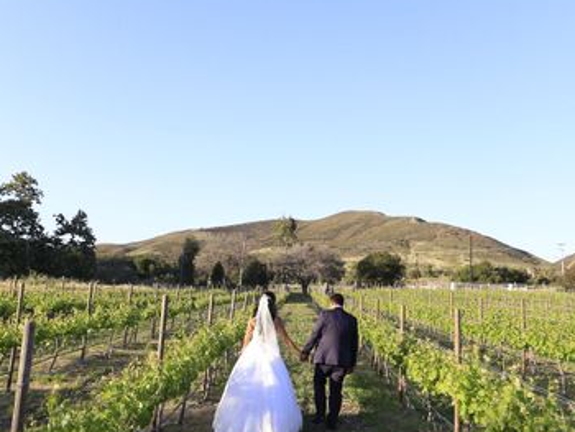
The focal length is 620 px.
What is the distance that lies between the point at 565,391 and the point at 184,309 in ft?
44.9

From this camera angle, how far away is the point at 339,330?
330 inches

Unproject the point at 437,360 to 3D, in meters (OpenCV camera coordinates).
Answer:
(2.01, 1.93, 8.37)

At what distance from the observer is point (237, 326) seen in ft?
46.0

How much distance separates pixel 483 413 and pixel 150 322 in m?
20.0

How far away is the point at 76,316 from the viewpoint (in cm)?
1371

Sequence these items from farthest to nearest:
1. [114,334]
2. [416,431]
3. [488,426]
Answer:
[114,334] → [416,431] → [488,426]

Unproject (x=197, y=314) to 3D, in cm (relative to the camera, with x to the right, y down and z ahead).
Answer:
(-408, 448, 2843)

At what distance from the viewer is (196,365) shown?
8395 millimetres

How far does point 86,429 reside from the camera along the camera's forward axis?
4557 millimetres

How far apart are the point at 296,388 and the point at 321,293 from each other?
1542 inches

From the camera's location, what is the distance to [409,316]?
84.9 ft

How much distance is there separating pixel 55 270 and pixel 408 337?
50296 mm

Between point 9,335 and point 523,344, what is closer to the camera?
point 9,335

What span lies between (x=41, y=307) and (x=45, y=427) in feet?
40.8

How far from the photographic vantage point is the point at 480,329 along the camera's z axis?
17066 millimetres

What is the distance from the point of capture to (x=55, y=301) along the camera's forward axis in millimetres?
17409

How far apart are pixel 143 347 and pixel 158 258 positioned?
59831 millimetres

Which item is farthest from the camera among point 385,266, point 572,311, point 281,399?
point 385,266

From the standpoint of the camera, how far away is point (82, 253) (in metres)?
58.1

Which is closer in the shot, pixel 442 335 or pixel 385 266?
pixel 442 335

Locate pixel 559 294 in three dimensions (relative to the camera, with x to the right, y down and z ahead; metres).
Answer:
(20.61, 5.97, 47.35)

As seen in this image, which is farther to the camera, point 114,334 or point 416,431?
point 114,334
